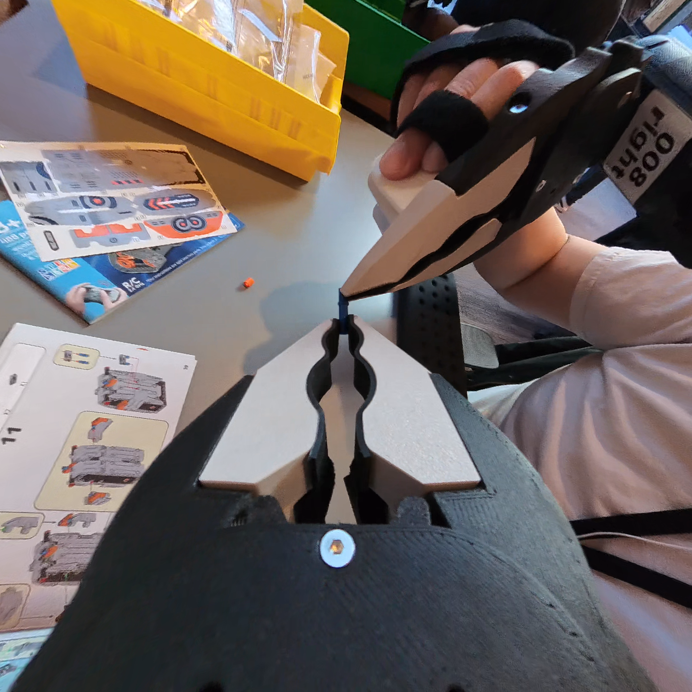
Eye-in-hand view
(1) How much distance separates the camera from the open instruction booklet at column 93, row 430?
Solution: Approximately 21.6 cm.
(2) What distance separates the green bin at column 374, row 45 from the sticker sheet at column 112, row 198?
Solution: Looks like 49.1 cm.
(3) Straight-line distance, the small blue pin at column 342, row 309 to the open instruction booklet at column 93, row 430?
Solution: Around 21.5 cm.
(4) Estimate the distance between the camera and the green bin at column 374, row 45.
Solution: 48.2 cm, roughly.
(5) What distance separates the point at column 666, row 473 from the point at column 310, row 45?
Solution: They're about 60.7 cm apart.
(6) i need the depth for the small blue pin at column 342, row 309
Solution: Approximately 14.6 cm.
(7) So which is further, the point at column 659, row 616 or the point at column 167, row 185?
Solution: The point at column 167, row 185 is the more distant one.
